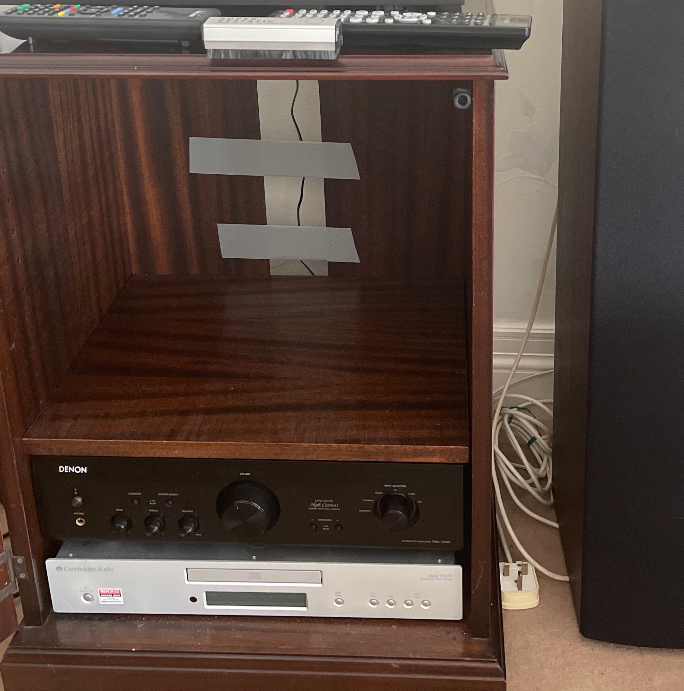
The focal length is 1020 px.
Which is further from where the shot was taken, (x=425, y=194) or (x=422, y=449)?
(x=425, y=194)

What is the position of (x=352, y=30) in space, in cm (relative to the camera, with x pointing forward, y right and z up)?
(84, 1, 26)

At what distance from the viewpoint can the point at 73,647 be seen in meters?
1.12

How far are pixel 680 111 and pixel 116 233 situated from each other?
28.4 inches

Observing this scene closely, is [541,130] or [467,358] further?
[541,130]

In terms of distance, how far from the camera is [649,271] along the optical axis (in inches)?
38.3

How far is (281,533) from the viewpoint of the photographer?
1.09m

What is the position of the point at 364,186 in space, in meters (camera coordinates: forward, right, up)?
(1.30, 0.03, 0.20)

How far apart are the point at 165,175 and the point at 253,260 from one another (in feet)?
0.52

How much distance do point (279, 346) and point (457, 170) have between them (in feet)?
1.05

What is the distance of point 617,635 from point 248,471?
0.48 meters

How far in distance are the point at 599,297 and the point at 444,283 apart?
0.35 meters

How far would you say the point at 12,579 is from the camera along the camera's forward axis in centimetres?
111

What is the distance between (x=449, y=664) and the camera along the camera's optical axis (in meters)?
1.08

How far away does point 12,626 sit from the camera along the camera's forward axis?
1115 millimetres

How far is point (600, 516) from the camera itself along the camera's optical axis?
1109 millimetres

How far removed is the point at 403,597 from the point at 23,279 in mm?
516

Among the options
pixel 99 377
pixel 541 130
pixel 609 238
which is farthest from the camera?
pixel 541 130

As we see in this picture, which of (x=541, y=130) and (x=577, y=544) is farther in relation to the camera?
(x=541, y=130)

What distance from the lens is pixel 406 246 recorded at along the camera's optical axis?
1.33 meters

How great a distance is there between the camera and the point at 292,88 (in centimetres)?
136

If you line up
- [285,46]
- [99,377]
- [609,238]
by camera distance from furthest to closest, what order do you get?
1. [99,377]
2. [609,238]
3. [285,46]

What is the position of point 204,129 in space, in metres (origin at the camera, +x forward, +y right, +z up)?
(1.28, -0.17, 0.27)
